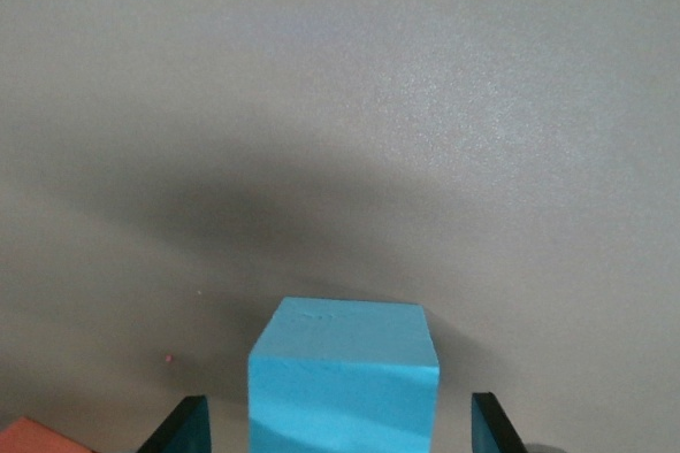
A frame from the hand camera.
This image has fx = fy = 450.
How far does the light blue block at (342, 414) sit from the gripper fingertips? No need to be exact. 2 cm
